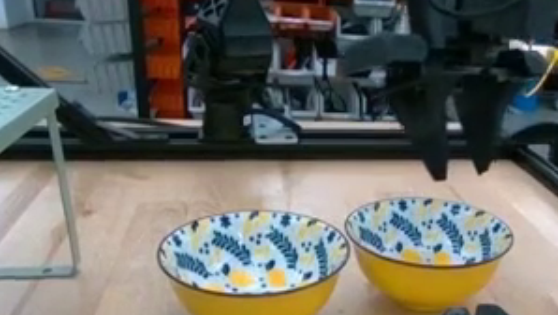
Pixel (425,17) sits 426 millimetres from the camera.
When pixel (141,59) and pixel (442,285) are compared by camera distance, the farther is pixel (141,59).
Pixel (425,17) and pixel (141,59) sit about 2482 millimetres from each other.
